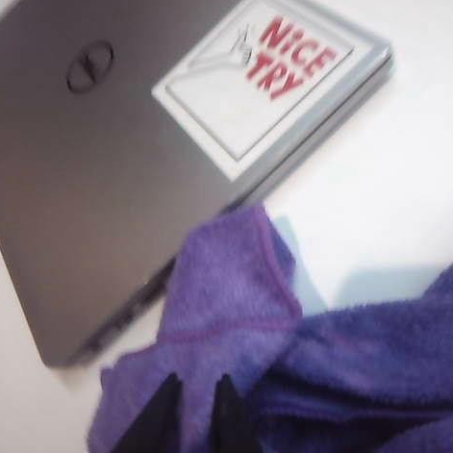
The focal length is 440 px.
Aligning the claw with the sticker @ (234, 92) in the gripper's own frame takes 0.2 cm right and 1.9 cm up.
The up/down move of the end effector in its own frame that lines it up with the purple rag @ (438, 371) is 3.5 cm down.
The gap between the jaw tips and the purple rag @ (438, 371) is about 8.8 cm.
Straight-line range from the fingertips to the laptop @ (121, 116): 20.3 cm.
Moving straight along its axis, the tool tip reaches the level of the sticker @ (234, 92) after 16.8 cm.
